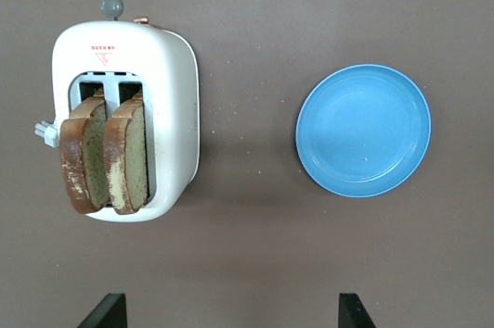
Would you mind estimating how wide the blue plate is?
19.9 centimeters
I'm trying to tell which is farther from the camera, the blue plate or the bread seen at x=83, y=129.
The blue plate
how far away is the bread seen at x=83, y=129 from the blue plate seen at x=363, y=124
38.8 centimeters
